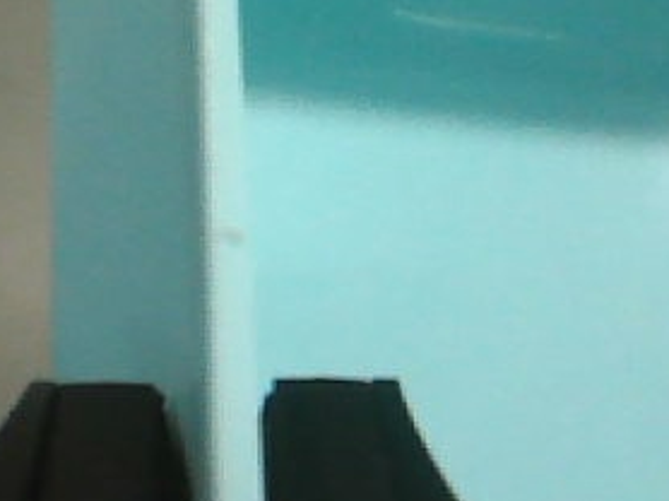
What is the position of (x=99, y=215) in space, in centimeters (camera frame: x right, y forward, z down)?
(-3.6, 17.9, -0.5)

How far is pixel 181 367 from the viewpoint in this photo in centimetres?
11.7

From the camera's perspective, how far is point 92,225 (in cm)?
18.2

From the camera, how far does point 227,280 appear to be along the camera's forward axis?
110 millimetres

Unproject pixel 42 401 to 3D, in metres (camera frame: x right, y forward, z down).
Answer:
(-0.027, 0.108, 0.014)

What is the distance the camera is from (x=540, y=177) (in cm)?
25.2

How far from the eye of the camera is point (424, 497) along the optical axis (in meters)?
0.10

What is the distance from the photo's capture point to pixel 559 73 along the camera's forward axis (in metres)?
0.29

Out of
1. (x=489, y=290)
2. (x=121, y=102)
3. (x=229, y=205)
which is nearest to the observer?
(x=229, y=205)

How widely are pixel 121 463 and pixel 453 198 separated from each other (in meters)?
0.15

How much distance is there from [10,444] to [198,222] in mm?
29

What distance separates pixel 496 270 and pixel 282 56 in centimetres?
6.1

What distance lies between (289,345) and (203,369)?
0.378 feet

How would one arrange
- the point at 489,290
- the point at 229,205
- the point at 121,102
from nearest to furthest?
the point at 229,205, the point at 121,102, the point at 489,290

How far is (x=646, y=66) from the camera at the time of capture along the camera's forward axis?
1.051 feet

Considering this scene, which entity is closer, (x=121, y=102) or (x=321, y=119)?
(x=121, y=102)

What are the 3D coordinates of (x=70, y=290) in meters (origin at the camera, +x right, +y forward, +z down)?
(-0.045, 0.201, 0.007)

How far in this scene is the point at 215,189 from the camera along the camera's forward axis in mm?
115

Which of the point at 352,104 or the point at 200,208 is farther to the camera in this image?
the point at 352,104

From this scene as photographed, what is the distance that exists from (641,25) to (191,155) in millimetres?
251

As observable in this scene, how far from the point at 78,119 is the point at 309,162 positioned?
0.05 metres

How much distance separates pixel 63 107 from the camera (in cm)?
21.5

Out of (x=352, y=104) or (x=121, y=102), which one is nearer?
(x=121, y=102)
